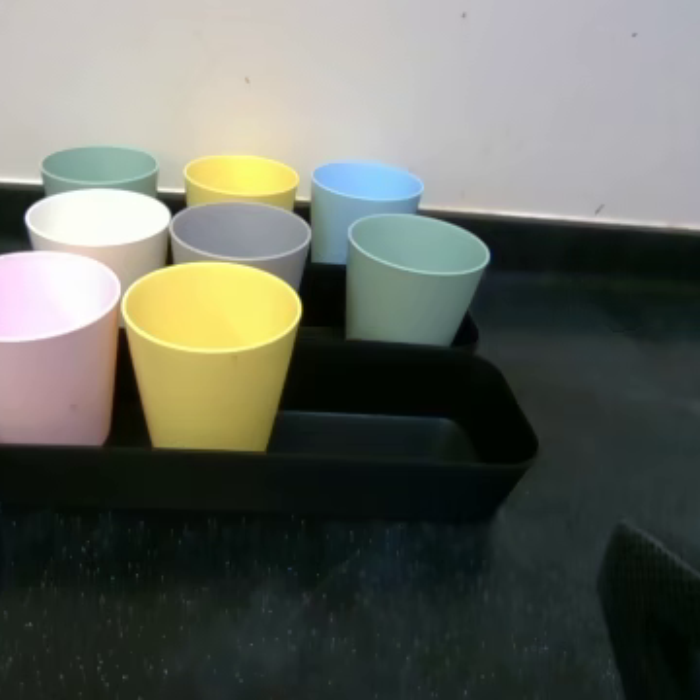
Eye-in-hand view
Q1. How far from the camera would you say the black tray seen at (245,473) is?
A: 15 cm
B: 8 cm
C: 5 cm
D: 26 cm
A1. D: 26 cm

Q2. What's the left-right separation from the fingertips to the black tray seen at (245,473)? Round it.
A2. 2 cm to the left

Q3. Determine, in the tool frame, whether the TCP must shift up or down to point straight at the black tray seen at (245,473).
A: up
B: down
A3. B: down

